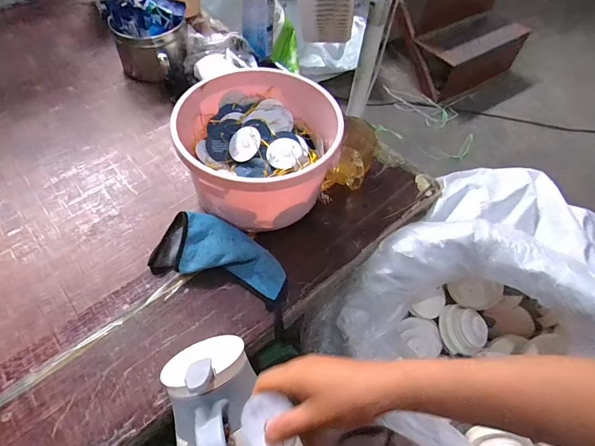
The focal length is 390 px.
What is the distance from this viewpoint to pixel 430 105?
2098mm

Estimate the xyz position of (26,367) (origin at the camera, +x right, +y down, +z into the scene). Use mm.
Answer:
(-316, 168, 441)

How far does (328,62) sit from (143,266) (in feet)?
5.29

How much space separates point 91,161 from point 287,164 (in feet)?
1.09

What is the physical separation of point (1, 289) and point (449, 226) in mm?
604

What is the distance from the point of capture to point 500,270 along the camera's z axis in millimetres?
511

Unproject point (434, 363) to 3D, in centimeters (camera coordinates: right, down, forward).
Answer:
(11.4, 11.7, 32.6)

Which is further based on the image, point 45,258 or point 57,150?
point 57,150

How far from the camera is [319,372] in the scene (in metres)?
0.33

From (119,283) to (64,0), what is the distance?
0.79 m

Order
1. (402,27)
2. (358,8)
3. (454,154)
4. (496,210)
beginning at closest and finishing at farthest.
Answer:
(496,210)
(358,8)
(454,154)
(402,27)

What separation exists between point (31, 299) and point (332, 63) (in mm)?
1704

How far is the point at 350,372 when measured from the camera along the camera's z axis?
0.33 m

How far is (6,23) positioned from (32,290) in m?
0.69

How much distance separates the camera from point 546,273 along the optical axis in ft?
1.57

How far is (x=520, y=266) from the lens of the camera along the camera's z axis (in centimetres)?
49.6

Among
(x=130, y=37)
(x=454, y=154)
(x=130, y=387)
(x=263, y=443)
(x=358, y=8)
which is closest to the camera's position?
(x=263, y=443)

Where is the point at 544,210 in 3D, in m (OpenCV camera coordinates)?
(0.392, -0.020, 0.624)

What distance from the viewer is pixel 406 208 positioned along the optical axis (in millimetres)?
604

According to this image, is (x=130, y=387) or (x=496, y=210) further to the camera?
(x=496, y=210)

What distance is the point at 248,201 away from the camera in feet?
1.61

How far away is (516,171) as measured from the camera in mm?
653

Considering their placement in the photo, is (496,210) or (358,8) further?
(358,8)
